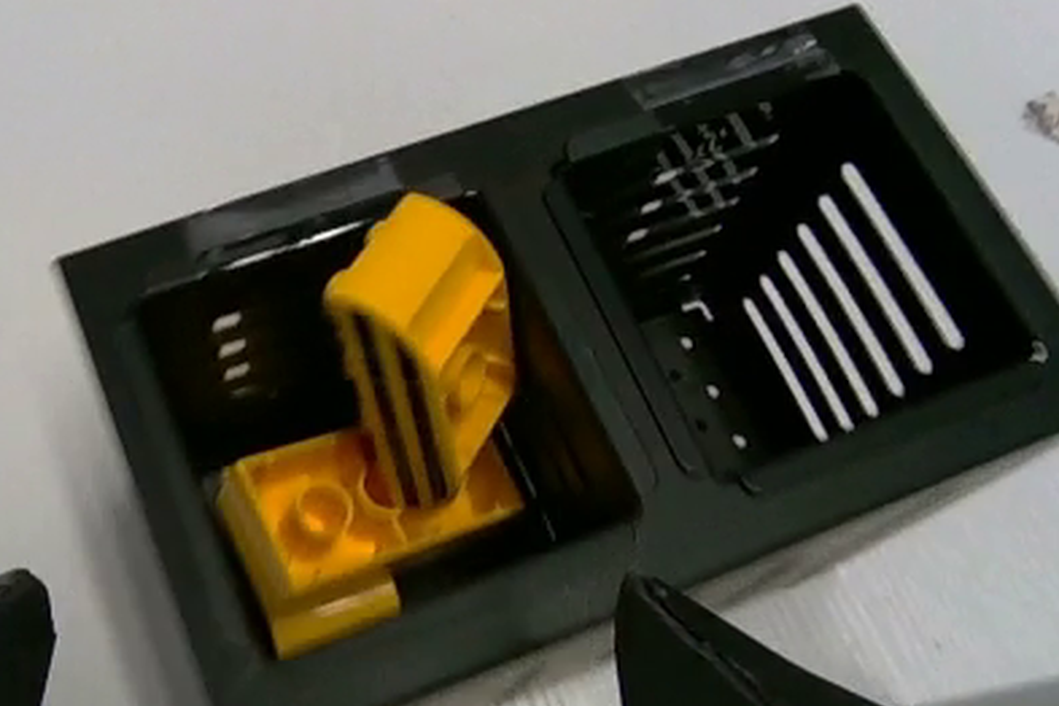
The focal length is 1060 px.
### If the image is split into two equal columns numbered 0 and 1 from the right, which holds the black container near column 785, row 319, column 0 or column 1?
column 0

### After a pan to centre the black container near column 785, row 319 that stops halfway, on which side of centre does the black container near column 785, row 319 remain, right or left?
right

